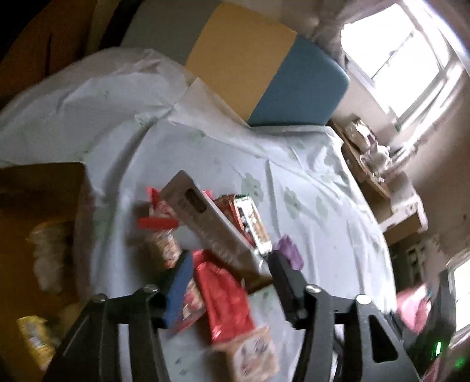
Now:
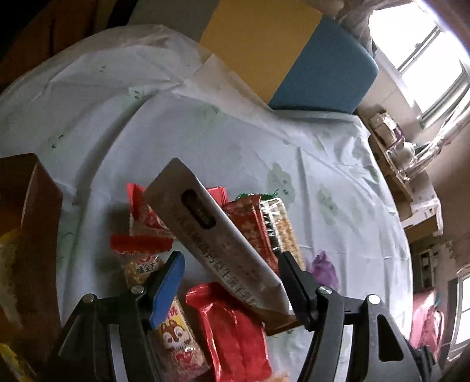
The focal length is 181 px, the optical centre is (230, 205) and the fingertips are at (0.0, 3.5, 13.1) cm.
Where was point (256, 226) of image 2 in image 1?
[232, 214]
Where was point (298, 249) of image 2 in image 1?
[265, 233]
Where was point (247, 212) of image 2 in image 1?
[225, 205]
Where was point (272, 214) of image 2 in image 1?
[244, 208]
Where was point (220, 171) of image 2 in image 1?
[207, 179]
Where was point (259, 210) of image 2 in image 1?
[233, 204]
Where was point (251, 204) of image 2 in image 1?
[228, 200]
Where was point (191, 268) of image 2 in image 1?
[190, 239]
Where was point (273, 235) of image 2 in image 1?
[245, 220]
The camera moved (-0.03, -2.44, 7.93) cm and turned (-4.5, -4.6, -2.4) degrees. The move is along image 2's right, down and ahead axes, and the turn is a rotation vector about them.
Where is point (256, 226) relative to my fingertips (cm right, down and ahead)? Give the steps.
In image 1: (232, 214)
Lens distortion: small
With the camera's turn undone = (232, 214) rotated by (4.5, 4.6, 2.4) degrees = (246, 200)
Parallax in y = 200 − 226 = -26 px
Pixels from centre = 200 − 205 = -5 px
Depth = (focal length × move down − pixels from centre × move ahead) ÷ parallax = (181 × (-2.44) − (-5) × 7.93) ÷ (-26) = (-441.64 − (-39.65)) ÷ (-26) = -401.99 ÷ (-26) = 15.5 cm
Right of the camera = (x − centre x) × depth ÷ focal length = (256 − 230) × 15.5 ÷ 181 = 2.2 cm
Down from the camera = (y − centre y) × depth ÷ focal length = (226 − 205) × 15.5 ÷ 181 = 1.8 cm
Offset = (right, down, depth) − fingertips = (2.2, 1.8, 15.5) − (0.0, 3.5, 13.1) = (2.2, -1.7, 2.4) cm
If I closed now, would that point be between the fingertips? no
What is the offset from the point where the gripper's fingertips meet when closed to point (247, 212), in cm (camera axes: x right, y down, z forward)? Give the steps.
In image 1: (225, 205)
Lens distortion: small
With the camera's turn undone = (225, 205) rotated by (4.5, 4.6, 2.4) degrees = (240, 191)
Parallax in y = 191 − 212 = -21 px
Pixels from centre = 191 − 205 = -14 px
Depth = (focal length × move down − pixels from centre × move ahead) ÷ parallax = (181 × (-2.44) − (-14) × 7.93) ÷ (-21) = (-441.64 − (-111.02)) ÷ (-21) = -330.62 ÷ (-21) = 15.7 cm
Right of the camera = (x − centre x) × depth ÷ focal length = (247 − 230) × 15.7 ÷ 181 = 1.5 cm
Down from the camera = (y − centre y) × depth ÷ focal length = (212 − 205) × 15.7 ÷ 181 = 0.6 cm
Offset = (right, down, depth) − fingertips = (1.5, 0.6, 15.7) − (0.0, 3.5, 13.1) = (1.5, -2.9, 2.6) cm
If I closed now, would that point be between the fingertips? no
